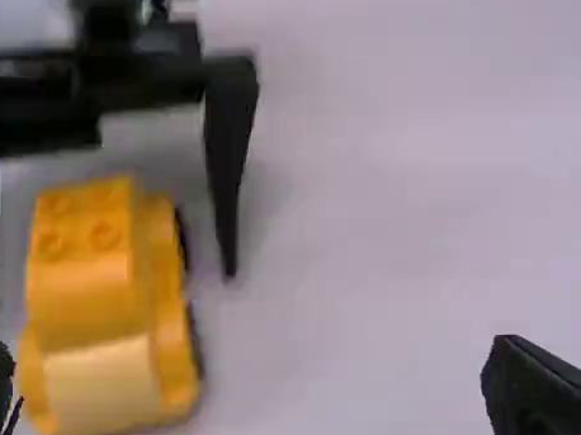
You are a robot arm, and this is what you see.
What would you say the width of the taxi located at <99, 311> is?
[A] 9 millimetres
[B] 28 millimetres
[C] 51 millimetres
[D] 16 millimetres
[C] 51 millimetres
How long does the taxi located at <99, 311> measure from end to end?
[A] 19 millimetres
[B] 52 millimetres
[C] 31 millimetres
[D] 86 millimetres
[D] 86 millimetres
